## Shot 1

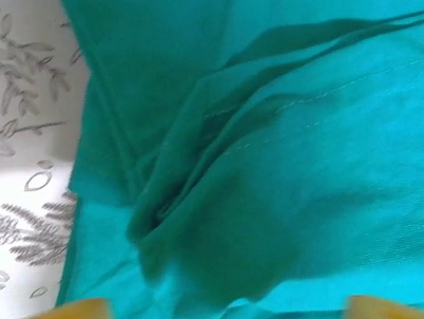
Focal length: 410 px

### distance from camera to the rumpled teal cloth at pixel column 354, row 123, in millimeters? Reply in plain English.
Looking through the camera, the rumpled teal cloth at pixel column 354, row 123 is about 138 mm away.

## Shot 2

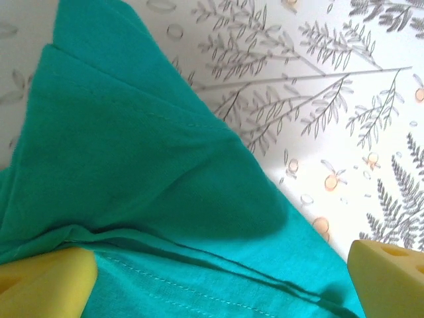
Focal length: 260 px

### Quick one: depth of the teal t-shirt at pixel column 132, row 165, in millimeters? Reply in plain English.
Measured from the camera, the teal t-shirt at pixel column 132, row 165 is 95 mm away.

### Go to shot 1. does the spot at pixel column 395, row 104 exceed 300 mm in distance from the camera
No.

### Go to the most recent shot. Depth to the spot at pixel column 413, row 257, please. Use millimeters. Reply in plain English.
The spot at pixel column 413, row 257 has a depth from the camera of 75 mm.

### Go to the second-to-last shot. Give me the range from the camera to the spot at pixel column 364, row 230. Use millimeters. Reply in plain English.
Relative to the camera, the spot at pixel column 364, row 230 sits at a depth of 144 mm.

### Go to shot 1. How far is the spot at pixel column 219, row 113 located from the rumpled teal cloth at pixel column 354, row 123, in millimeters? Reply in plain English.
The rumpled teal cloth at pixel column 354, row 123 lies at a distance from the spot at pixel column 219, row 113 of about 46 mm.

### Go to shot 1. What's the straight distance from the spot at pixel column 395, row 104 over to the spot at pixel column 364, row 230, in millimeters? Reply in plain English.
The distance separating the spot at pixel column 395, row 104 and the spot at pixel column 364, row 230 is roughly 45 mm.

